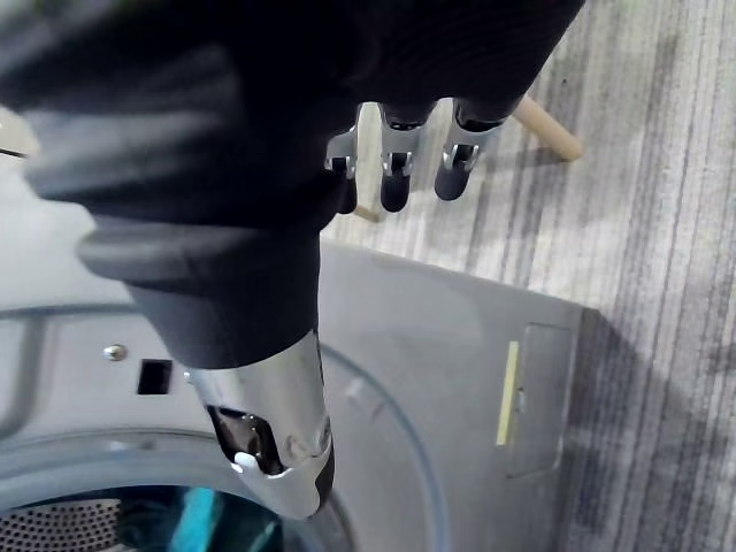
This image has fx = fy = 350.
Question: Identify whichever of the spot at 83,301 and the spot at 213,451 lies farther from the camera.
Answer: In terms of distance to the camera, between the spot at 83,301 and the spot at 213,451 the larger belongs to the spot at 213,451.

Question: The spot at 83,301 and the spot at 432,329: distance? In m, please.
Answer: Going straight from the spot at 83,301 to the spot at 432,329 covers 0.225 m.

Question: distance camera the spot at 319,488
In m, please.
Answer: The spot at 319,488 sits 0.078 m from the camera.

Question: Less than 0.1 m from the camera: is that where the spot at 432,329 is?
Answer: no

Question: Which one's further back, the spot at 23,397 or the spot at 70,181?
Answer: As for the spot at 23,397 and the spot at 70,181, the farther away is the spot at 23,397.

